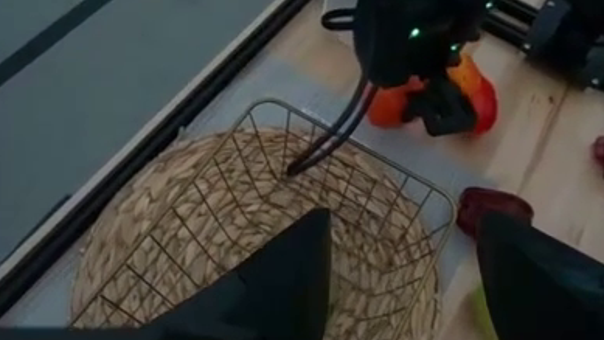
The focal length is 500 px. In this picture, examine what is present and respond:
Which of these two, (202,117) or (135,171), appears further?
(202,117)

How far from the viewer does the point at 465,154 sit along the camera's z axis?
0.630 metres

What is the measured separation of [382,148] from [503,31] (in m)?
0.285

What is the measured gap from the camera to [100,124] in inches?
62.49

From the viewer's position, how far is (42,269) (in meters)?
0.547

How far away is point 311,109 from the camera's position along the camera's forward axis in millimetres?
655

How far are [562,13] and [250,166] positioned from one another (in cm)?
48.2

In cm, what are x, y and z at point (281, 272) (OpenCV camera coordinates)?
(-0.3, 1.5, 7.6)

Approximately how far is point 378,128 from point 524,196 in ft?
0.668

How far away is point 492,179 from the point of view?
2.014 ft

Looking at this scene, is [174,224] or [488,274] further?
[174,224]

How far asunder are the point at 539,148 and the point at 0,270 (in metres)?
0.633

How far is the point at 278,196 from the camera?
586 mm

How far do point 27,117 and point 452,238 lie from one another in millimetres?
1434

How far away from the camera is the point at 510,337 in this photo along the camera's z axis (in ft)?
0.286

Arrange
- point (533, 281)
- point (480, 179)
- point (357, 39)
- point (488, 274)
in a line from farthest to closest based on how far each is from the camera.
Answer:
point (480, 179)
point (357, 39)
point (488, 274)
point (533, 281)

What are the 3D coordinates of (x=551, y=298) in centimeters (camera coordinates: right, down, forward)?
(3.7, 1.9, 7.1)

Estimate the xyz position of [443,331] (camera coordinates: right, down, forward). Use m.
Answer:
(0.152, 0.172, 0.530)

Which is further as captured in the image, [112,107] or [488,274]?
[112,107]

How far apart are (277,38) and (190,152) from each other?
0.215m

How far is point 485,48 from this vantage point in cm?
71.2

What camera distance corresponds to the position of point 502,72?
2.275 ft

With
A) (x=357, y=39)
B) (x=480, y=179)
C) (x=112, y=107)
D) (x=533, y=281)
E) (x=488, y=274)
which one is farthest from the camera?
(x=112, y=107)
